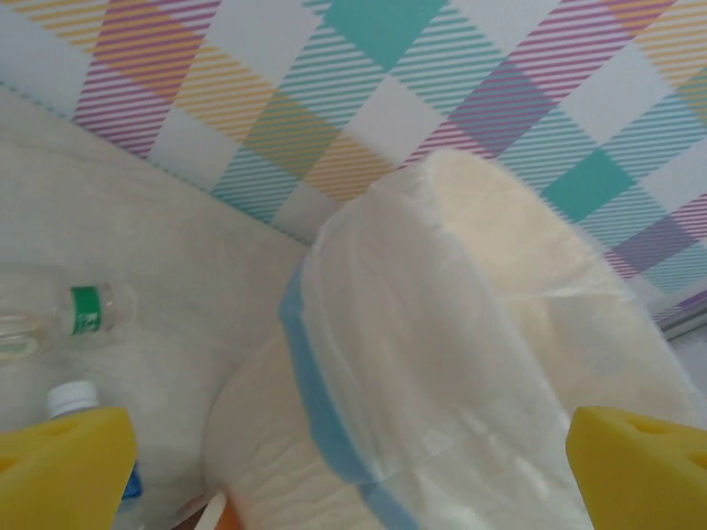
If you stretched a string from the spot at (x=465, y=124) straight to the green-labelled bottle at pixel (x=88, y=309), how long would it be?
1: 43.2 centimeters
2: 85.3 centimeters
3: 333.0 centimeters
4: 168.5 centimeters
1
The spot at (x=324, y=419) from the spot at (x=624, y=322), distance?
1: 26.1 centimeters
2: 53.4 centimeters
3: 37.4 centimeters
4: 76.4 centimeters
1
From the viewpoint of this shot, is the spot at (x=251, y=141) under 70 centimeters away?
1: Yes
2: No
1
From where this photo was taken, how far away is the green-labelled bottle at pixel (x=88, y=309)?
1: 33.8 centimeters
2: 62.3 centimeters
1
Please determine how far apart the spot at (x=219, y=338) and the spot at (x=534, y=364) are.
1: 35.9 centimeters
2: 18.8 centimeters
1
